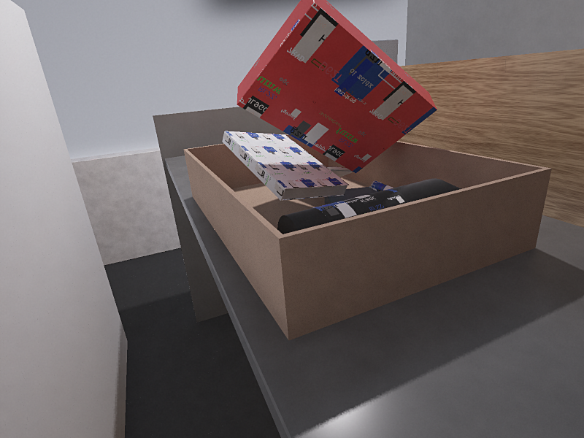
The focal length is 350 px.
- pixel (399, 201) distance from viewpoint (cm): 44.1
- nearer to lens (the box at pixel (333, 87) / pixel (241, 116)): box at pixel (333, 87)
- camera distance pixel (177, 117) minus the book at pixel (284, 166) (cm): 71.4
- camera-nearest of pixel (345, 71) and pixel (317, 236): pixel (317, 236)
